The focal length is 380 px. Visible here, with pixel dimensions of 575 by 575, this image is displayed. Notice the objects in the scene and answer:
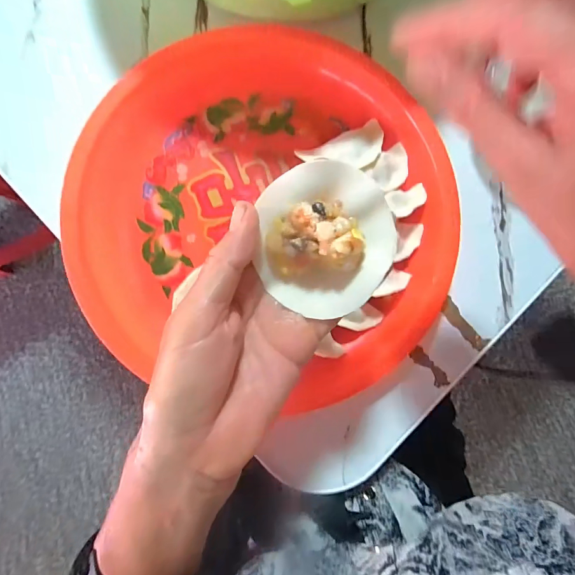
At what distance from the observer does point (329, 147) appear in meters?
0.301

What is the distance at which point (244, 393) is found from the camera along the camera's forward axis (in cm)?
18.7

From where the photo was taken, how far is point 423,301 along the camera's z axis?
0.981ft

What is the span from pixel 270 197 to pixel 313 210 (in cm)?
2.5

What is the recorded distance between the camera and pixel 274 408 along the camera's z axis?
0.192m

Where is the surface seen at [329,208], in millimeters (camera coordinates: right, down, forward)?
(20, -39, 181)

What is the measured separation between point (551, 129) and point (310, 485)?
0.964 ft

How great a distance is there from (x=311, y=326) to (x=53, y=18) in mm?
427

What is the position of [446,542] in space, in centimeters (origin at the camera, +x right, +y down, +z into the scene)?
(9.3, 14.7, 23.0)

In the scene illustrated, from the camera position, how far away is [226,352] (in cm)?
17.4

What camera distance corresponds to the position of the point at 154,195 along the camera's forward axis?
31.1 centimetres

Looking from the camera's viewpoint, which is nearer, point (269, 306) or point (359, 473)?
point (269, 306)

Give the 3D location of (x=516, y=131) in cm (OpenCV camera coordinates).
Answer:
(8.8, -6.0, 13.8)

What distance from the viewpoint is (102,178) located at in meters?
0.291

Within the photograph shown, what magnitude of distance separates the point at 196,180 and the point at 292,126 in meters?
0.096

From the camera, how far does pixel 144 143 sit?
0.990ft

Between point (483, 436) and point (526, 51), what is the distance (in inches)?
40.88

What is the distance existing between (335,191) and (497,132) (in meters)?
0.077

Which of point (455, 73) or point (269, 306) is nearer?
point (455, 73)

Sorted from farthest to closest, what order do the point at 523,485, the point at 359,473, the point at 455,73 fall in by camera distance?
the point at 523,485
the point at 359,473
the point at 455,73

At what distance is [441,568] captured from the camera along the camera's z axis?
21.6 cm

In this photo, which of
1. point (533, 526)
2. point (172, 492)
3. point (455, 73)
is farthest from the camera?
point (533, 526)

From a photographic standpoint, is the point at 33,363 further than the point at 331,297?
Yes
